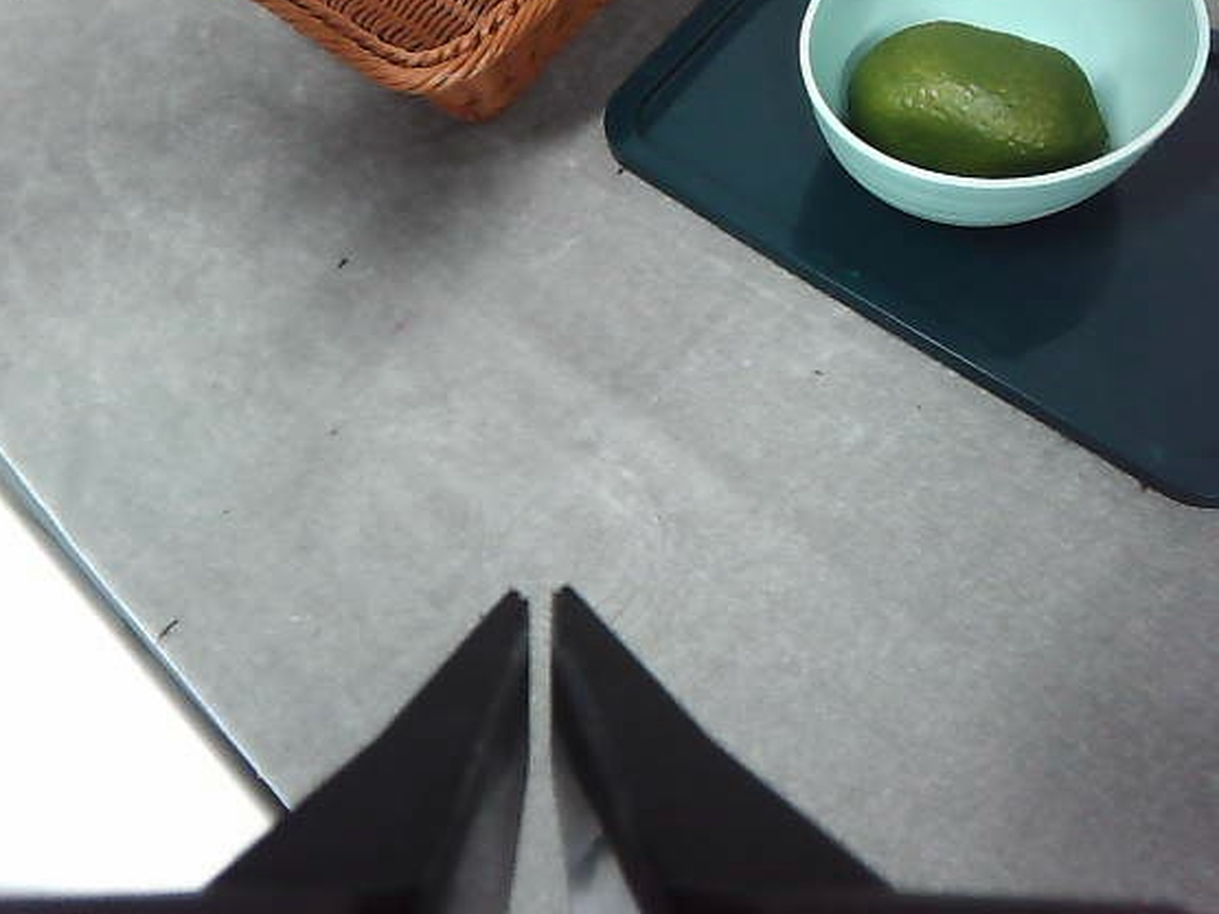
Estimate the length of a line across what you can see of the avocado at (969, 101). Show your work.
Actual size ≈ 8.1 cm
Opposite edges: (851, 75), (1105, 132)
Apparent size = √((1105 - 851)² + (132 - 75)²) = 260 px
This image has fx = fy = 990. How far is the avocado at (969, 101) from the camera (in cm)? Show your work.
Distance from the camera = focal length · actual size / apparent size = 990 · 8.1 / 260 = 30.8 cm
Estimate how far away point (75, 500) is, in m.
0.398
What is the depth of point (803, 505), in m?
0.327
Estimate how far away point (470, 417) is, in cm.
37.1
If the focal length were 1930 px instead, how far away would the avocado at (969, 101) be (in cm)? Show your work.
Distance from the camera = focal length · actual size / apparent size = 1930 · 8.1 / 260 = 60.1 cm
